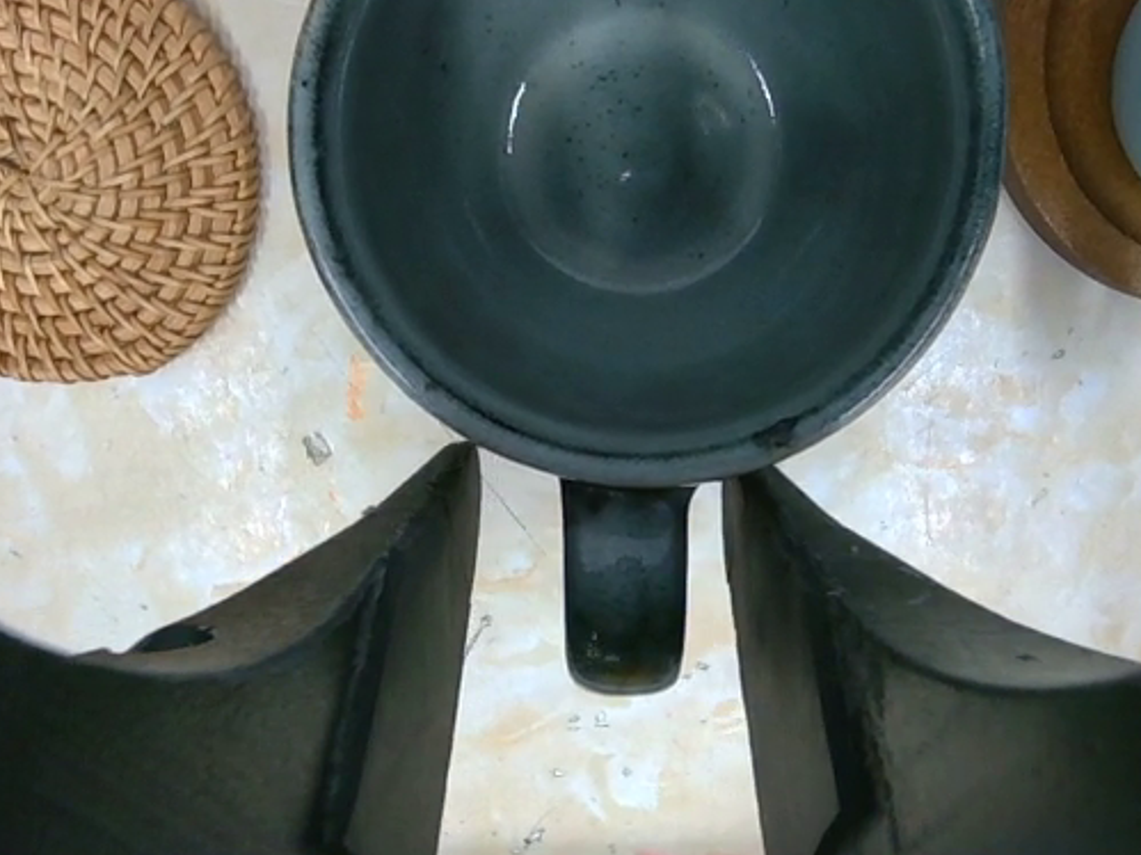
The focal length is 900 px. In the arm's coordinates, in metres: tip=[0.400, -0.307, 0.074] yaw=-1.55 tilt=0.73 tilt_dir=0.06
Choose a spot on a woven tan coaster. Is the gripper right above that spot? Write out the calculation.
Woven tan coaster: at (60, 172)
Spot straight below the gripper: (602, 471)
Error right in the image: about -0.118 m
Error up in the image: about 0.053 m
Image right, in the arm's axes = (cos(yaw), sin(yaw)) = (cos(-1.55), sin(-1.55)) = (0.021, -1.000)
Image up, in the arm's axes = (-sin(yaw), cos(yaw)) = (1.000, 0.021)
Move = error right * image right + error up * image up = -0.118 * (0.021, -1.000) + 0.053 * (1.000, 0.021) = (0.051, 0.119) m
Goal = tip + move = (0.400, -0.307) + (0.051, 0.119) = (0.451, -0.188) m
Distance to move = sqrt(0.051^2 + 0.119^2) = 0.129 m
Lined up (within 0.02 m)? 0.129 >= 0.02, so no
